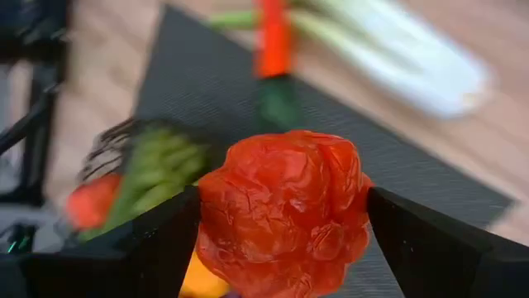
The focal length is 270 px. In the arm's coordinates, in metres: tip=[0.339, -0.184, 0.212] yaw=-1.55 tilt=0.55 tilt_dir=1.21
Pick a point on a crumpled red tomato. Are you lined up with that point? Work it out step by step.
Crumpled red tomato: at (283, 210)
Spot straight below the gripper: (287, 197)
Error right in the image ≈ 0.005 m
Error up in the image ≈ 0.000 m
Image right, in the arm's axes = (cos(yaw), sin(yaw)) = (cos(-1.55), sin(-1.55)) = (0.021, -1.000)
Image up, in the arm's axes = (-sin(yaw), cos(yaw)) = (1.000, 0.021)
Move = error right × image right + error up × image up = 0.005 × (0.021, -1.000) + 0.000 × (1.000, 0.021) = (0.000, -0.005) m
New position = tip + move = (0.339, -0.184) + (0.000, -0.005) = (0.339, -0.189) m
Distance to move = √(0.000² + (-0.005)²) = 0.005 m
Lined up (within 0.02 m)? 0.005 < 0.02, so yes
